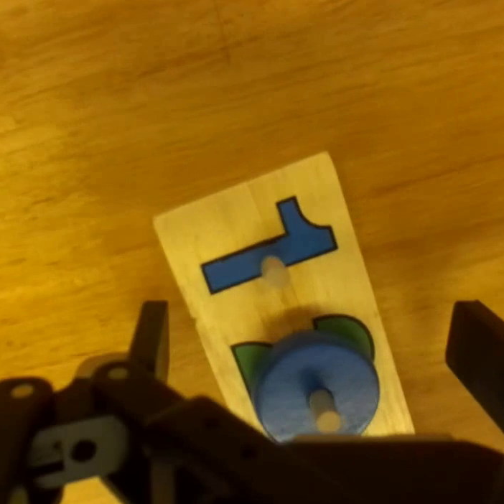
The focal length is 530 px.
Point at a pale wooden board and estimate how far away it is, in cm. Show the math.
Position in the image: (256, 311)
Edges: (204, 347), (372, 290)
Size in the image = √((372 − 204)² + (347 − 290)²) = 177 px
Physical size ≈ 5.5 cm
Depth = focal length × physical size / size in the image = 530 × 5.5 / 177 = 16.5 cm
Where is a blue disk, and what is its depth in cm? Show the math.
Position in the image: (314, 361)
Edges: (253, 390), (378, 378)
Size in the image = √((378 − 253)² + (390 − 378)²) = 126 px
Physical size ≈ 3.7 cm
Depth = focal length × physical size / size in the image = 530 × 3.7 / 126 = 15.6 cm
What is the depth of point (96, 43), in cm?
14.5
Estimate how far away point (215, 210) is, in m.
0.15
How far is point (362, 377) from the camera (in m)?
0.15
